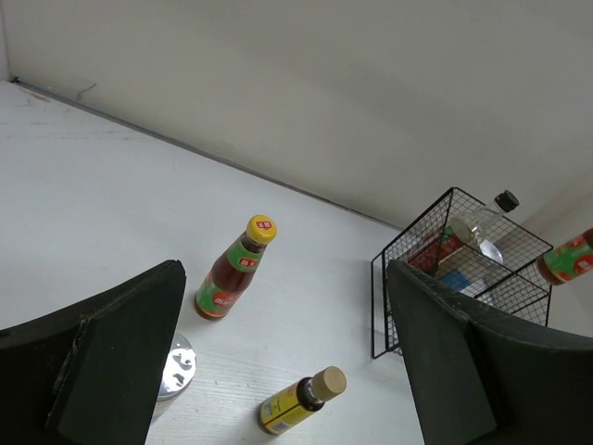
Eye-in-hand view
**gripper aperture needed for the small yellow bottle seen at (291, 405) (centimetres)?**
~3.5 centimetres

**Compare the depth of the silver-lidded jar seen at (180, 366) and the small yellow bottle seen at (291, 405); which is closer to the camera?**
The silver-lidded jar

